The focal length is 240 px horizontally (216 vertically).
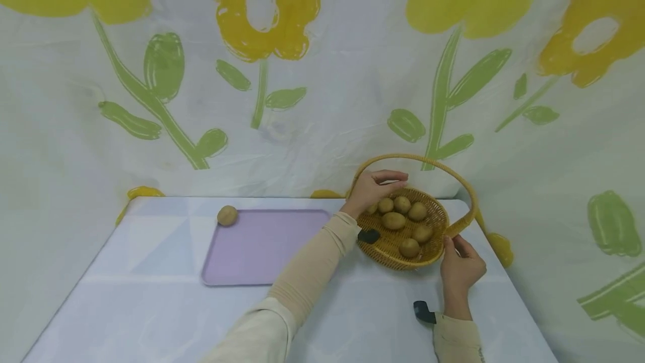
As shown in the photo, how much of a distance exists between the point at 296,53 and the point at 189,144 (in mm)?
345

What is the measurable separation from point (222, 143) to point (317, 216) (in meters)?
0.341

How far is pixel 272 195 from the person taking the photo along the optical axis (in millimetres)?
700

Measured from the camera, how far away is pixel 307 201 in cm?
71.7

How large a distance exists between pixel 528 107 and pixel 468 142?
0.464 ft

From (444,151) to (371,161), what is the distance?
0.841ft

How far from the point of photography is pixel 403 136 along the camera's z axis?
1.875 feet

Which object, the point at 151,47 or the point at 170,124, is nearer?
the point at 151,47

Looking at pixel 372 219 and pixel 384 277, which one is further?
pixel 372 219

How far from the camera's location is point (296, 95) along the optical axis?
19.32 inches

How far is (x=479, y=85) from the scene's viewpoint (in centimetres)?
50.1

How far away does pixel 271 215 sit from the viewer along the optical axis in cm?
67.4

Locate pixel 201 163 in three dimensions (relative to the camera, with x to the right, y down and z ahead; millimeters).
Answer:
(-316, -49, 606)

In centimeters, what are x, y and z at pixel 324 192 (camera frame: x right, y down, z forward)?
(-0.1, 3.8, 70.6)

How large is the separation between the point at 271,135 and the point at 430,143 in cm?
39.4

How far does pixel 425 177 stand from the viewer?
0.682 metres

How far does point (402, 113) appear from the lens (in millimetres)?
529

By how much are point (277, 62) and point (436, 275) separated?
61.4cm

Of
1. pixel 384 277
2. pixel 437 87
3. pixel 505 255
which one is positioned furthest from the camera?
pixel 505 255

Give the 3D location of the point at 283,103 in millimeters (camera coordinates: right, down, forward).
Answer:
(-88, -183, 502)

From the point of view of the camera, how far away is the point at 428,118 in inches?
21.21

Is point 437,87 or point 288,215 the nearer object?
point 437,87

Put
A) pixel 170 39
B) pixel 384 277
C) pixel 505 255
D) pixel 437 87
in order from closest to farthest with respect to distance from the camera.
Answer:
1. pixel 170 39
2. pixel 437 87
3. pixel 384 277
4. pixel 505 255
